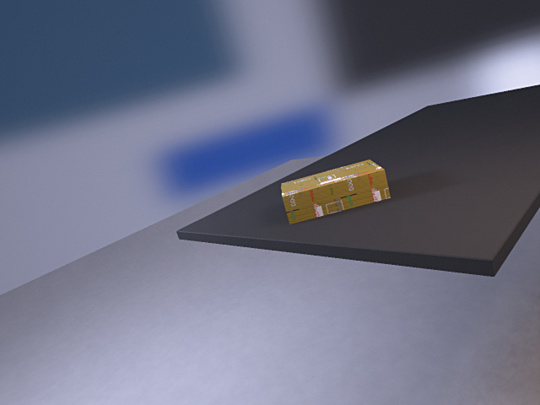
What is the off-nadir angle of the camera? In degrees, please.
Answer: 76°
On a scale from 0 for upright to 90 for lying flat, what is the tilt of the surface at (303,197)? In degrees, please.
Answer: 0°
